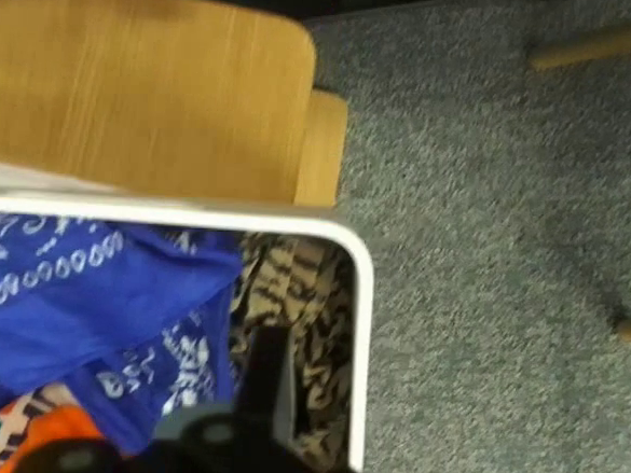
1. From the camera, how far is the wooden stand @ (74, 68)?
0.528 meters
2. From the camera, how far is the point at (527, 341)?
1.169 meters
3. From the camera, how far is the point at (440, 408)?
1.195 meters
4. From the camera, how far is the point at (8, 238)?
0.433 meters
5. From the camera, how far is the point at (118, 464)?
0.109 meters
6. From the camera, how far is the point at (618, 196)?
1.138 meters
